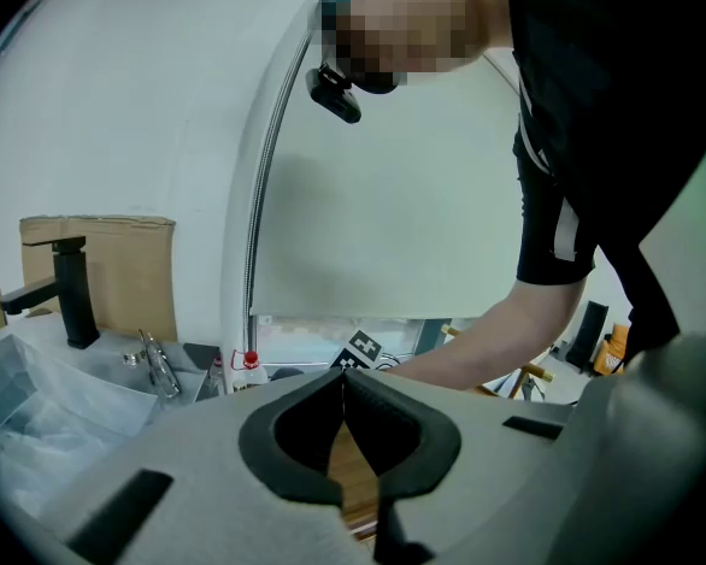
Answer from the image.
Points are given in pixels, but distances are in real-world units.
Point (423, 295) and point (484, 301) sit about 50 centimetres from each other.
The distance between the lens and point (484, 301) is 91 centimetres.
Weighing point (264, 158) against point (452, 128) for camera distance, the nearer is point (264, 158).
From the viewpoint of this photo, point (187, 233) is 22 centimetres away.
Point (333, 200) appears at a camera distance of 51 centimetres.
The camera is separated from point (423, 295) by 72 centimetres.
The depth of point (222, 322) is 28 centimetres.
